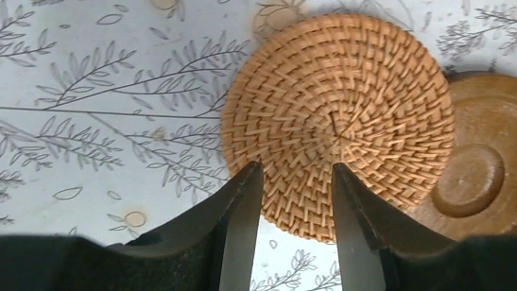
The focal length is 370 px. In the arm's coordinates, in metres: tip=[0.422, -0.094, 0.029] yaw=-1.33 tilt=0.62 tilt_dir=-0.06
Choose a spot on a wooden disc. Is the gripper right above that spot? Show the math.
Wooden disc: at (501, 184)
Spot straight below the gripper: (292, 163)
Gap right in the picture ~ 0.109 m
Gap up in the picture ~ -0.024 m
Picture right, in the arm's axes = (cos(yaw), sin(yaw)) = (cos(-1.33), sin(-1.33)) = (0.238, -0.971)
Picture up, in the arm's axes = (-sin(yaw), cos(yaw)) = (0.971, 0.238)
Move = gap right * picture right + gap up * picture up = 0.109 * (0.238, -0.971) + (-0.024) * (0.971, 0.238) = (0.003, -0.112) m
Goal = tip + move = (0.422, -0.094) + (0.003, -0.112) = (0.425, -0.206) m
Distance to move = sqrt(0.003**2 + (-0.112)**2) = 0.112 m
Lined up (within 0.02 m)? 0.112 >= 0.02, so no
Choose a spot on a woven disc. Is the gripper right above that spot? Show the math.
Woven disc: at (343, 88)
Spot straight below the gripper: (292, 163)
Gap right in the picture ~ 0.021 m
Gap up in the picture ~ 0.031 m
Picture right, in the arm's axes = (cos(yaw), sin(yaw)) = (cos(-1.33), sin(-1.33)) = (0.238, -0.971)
Picture up, in the arm's axes = (-sin(yaw), cos(yaw)) = (0.971, 0.238)
Move = gap right * picture right + gap up * picture up = 0.021 * (0.238, -0.971) + 0.031 * (0.971, 0.238) = (0.035, -0.013) m
Goal = tip + move = (0.422, -0.094) + (0.035, -0.013) = (0.457, -0.107) m
Distance to move = sqrt(0.035**2 + (-0.013)**2) = 0.037 m
Lined up (within 0.02 m)? 0.037 >= 0.02, so no
